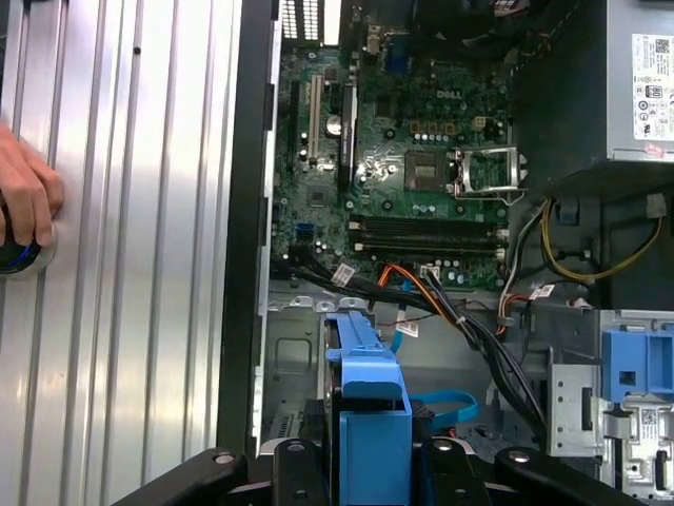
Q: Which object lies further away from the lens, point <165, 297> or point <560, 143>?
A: Point <165, 297>
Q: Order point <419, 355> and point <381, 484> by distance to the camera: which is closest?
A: Point <381, 484>
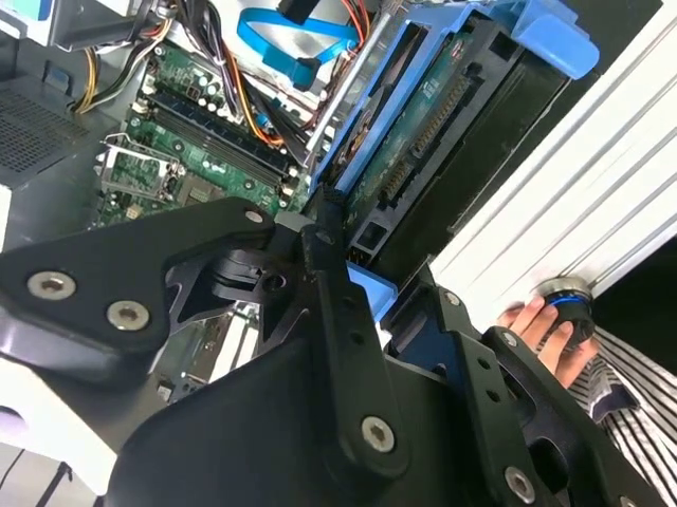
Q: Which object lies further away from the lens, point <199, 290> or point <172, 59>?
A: Point <172, 59>
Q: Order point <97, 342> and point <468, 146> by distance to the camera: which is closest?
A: Point <97, 342>
